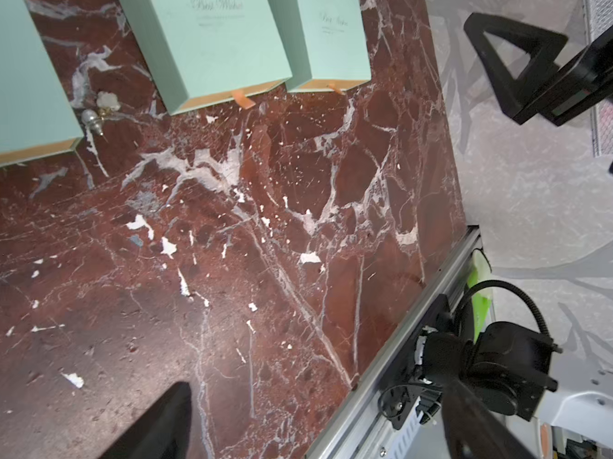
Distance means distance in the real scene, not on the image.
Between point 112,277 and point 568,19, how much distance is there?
25.32 inches

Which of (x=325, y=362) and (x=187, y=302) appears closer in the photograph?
(x=187, y=302)

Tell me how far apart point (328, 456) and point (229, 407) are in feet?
0.457

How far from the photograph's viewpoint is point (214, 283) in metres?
0.232

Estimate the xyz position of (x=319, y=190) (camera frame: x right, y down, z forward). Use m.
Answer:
(0.014, -0.037, 0.314)

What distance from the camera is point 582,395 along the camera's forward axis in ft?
0.968

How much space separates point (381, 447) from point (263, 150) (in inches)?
13.61

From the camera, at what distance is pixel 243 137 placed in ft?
0.832

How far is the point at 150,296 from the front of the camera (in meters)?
0.203

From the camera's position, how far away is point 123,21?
0.642 feet

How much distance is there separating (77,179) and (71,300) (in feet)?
0.208

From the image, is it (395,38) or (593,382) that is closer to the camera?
(593,382)

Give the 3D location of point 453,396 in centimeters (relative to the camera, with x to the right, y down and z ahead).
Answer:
(4.2, 4.4, 8.8)

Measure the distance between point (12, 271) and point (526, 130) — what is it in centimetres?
66.3

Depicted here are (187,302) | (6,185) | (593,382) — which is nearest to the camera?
(6,185)

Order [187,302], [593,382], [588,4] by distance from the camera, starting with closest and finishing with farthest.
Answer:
1. [187,302]
2. [593,382]
3. [588,4]

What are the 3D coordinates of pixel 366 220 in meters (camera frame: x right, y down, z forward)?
(0.072, -0.010, 0.368)

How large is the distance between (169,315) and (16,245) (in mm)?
88

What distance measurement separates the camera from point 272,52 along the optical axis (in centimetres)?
23.0

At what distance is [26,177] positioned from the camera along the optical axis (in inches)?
6.49

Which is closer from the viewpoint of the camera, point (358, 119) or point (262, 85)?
point (262, 85)

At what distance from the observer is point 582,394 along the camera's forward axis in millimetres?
295

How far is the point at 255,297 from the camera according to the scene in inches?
10.06
